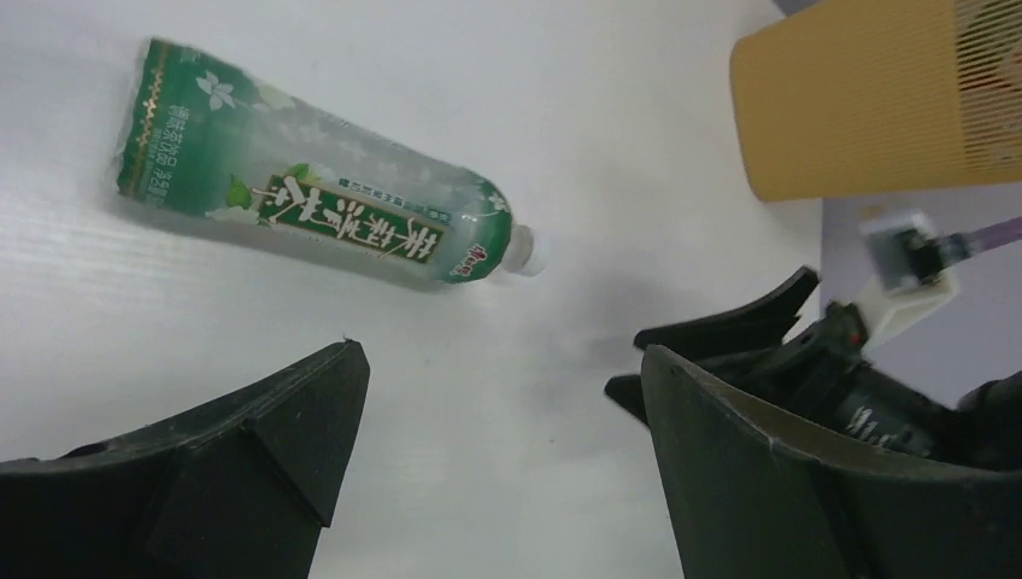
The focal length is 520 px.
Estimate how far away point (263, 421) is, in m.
0.09
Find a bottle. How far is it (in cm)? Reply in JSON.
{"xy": [231, 153], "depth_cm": 20.6}
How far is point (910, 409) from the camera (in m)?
0.26
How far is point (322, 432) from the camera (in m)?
0.12
